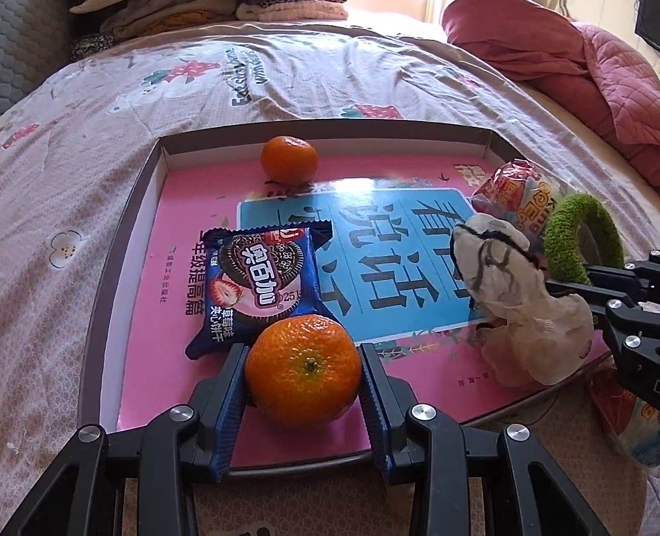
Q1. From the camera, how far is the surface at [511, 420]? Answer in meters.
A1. 0.122

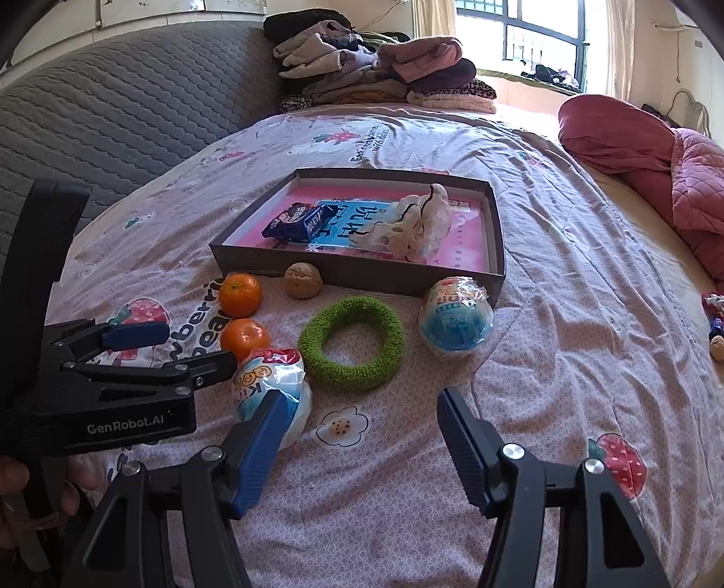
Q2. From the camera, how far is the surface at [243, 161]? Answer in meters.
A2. 0.583

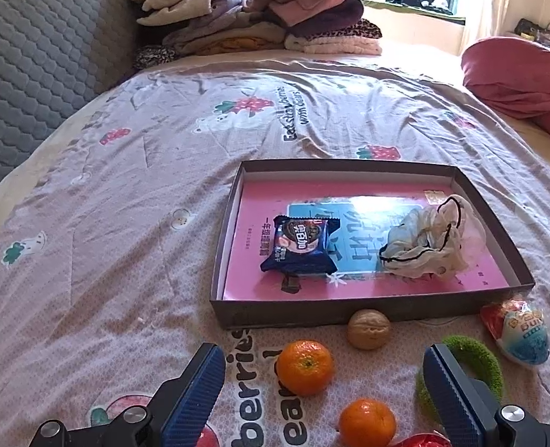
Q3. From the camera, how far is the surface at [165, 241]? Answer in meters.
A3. 0.338

